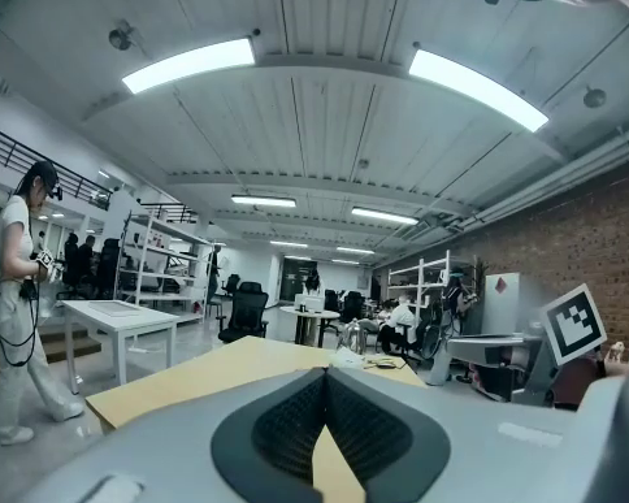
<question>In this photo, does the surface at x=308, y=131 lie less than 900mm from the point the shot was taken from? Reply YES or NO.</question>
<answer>NO.</answer>
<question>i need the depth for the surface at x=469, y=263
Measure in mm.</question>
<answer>2939mm.</answer>
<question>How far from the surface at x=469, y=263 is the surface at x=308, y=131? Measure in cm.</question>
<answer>330.4cm.</answer>
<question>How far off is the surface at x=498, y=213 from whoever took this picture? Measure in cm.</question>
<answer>233.3cm.</answer>
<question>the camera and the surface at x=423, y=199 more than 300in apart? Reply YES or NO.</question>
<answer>NO.</answer>
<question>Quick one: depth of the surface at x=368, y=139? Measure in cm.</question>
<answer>216.6cm.</answer>
